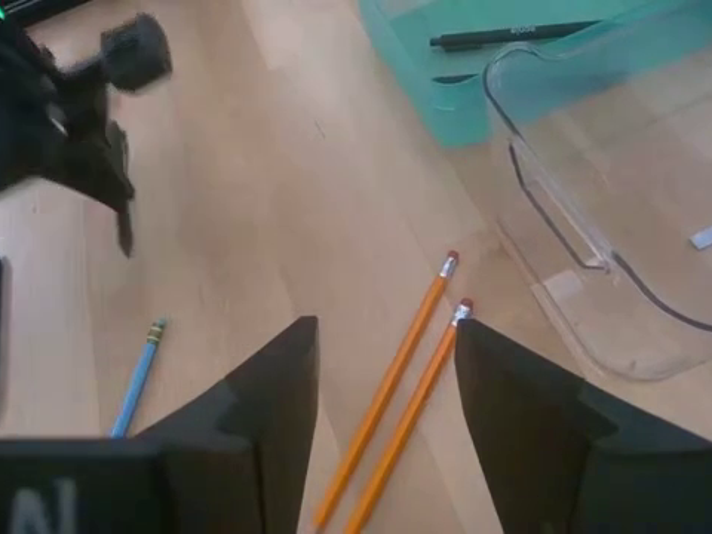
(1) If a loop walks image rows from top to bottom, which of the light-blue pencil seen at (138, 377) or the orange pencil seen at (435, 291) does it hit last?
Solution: The light-blue pencil.
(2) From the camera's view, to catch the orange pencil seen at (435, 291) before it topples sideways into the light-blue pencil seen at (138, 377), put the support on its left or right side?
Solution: Left.
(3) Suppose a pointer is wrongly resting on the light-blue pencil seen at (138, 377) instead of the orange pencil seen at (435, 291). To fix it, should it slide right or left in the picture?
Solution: Right.
